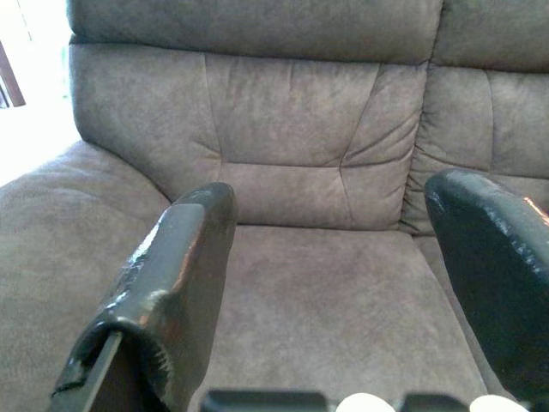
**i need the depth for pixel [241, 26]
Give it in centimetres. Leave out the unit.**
56.9

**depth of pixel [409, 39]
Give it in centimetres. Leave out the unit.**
59.3

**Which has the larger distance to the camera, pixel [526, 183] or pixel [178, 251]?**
pixel [526, 183]

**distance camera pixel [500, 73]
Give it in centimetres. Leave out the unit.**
62.0

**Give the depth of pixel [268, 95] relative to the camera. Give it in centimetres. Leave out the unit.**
60.7

